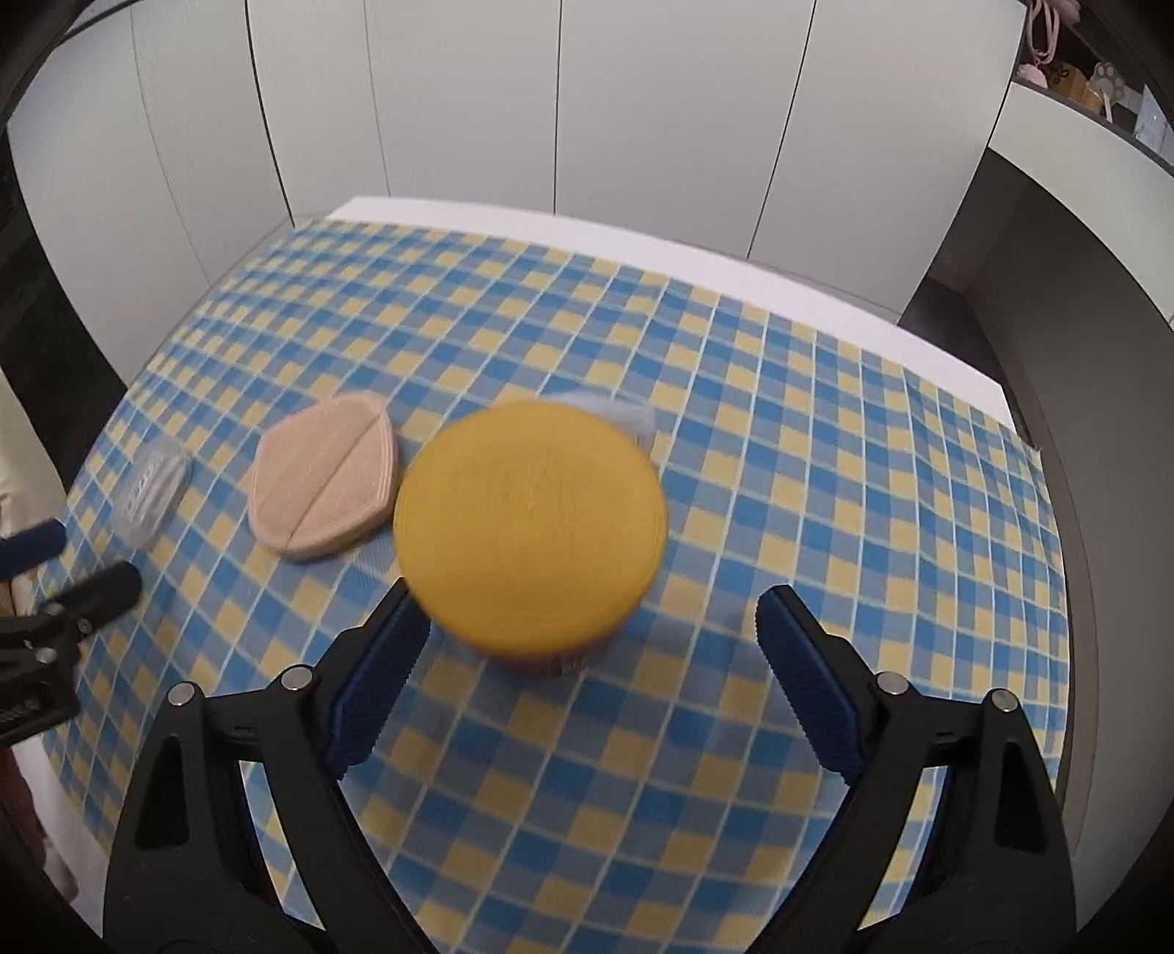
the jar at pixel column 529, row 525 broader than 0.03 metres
Yep.

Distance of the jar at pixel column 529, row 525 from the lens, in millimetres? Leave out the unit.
88

